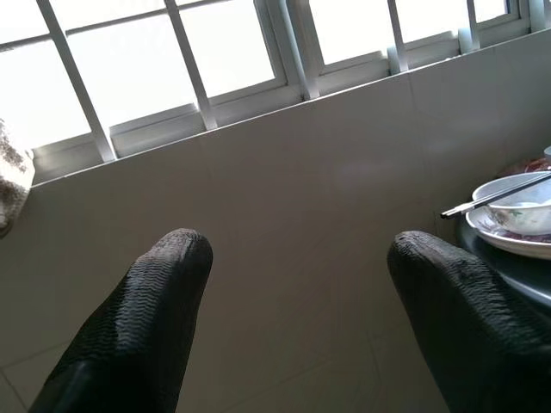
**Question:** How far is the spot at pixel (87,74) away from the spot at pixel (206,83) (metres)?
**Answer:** 0.183

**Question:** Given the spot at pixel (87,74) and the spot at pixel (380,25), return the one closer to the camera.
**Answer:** spot at pixel (87,74)

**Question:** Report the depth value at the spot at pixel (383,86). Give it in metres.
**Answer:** 0.594

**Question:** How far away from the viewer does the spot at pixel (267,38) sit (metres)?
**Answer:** 0.620

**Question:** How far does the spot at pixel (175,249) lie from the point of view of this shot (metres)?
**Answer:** 0.085

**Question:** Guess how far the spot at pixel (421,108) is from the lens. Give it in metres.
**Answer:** 0.624

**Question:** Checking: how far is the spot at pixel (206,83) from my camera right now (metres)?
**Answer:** 0.607

